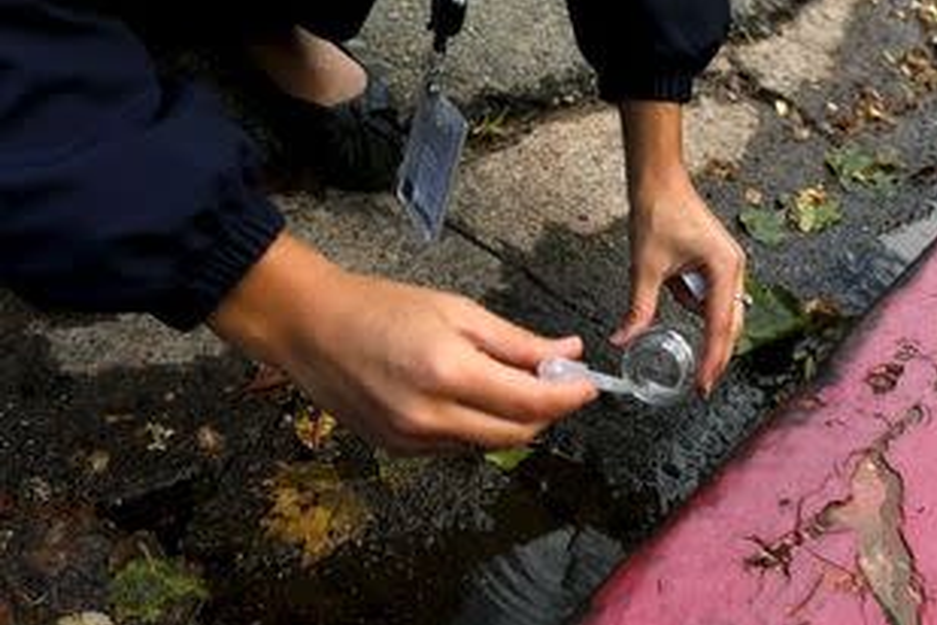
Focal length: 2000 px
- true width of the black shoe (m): 0.09
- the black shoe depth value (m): 1.27
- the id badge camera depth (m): 1.16
